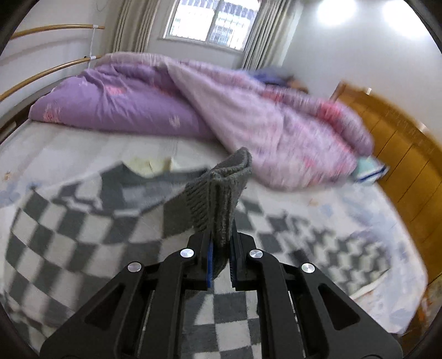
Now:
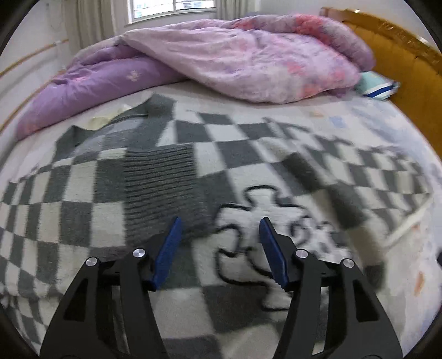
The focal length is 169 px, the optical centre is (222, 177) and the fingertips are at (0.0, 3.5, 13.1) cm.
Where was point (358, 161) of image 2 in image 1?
[335, 249]
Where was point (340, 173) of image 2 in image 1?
[321, 258]
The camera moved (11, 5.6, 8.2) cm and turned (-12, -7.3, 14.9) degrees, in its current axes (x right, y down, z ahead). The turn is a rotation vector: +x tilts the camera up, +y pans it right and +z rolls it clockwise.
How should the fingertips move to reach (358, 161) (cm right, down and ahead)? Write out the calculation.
Match in image 1: (335, 249)
Lens distortion: too large to triangulate
Depth ≈ 22.6 cm
Right of the camera ≈ 24.1 cm
Down from the camera ≈ -2.7 cm
From the fingertips = (right, down, depth) - fingertips = (24.1, -2.7, 22.6) - (0.0, 3.5, 13.1) = (24.1, -6.2, 9.5) cm
Would the fingertips close on that exact spot? no
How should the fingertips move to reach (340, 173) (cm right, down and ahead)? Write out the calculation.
Match in image 1: (321, 258)
Lens distortion: too large to triangulate
Depth ≈ 20.3 cm
Right of the camera ≈ 17.2 cm
Down from the camera ≈ -0.5 cm
From the fingertips = (right, down, depth) - fingertips = (17.2, -0.5, 20.3) - (0.0, 3.5, 13.1) = (17.2, -4.0, 7.2) cm
Would the fingertips close on that exact spot? no
